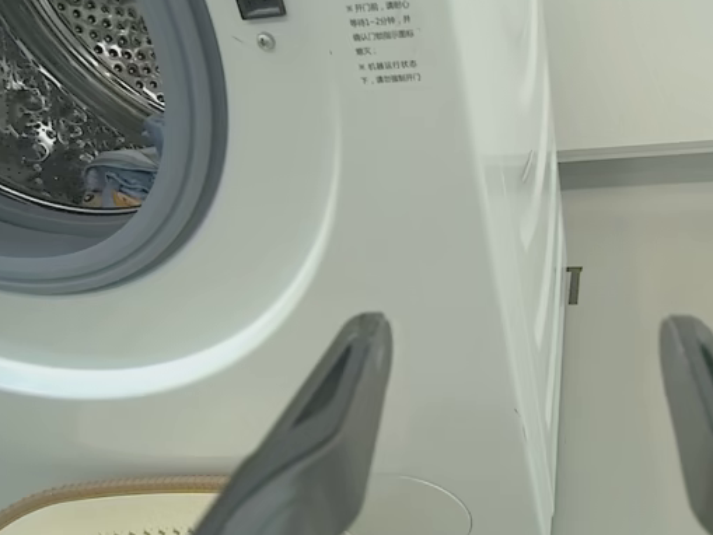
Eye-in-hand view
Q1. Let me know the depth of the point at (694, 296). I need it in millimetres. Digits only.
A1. 724

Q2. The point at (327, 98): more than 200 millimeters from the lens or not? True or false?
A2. true

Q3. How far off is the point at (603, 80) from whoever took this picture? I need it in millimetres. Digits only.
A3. 850

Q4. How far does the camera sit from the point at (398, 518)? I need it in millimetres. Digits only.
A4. 498

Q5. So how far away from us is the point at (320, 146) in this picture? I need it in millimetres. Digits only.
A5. 347

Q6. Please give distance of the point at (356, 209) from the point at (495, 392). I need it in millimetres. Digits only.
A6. 141

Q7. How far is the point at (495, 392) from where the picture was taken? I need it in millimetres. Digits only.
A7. 403

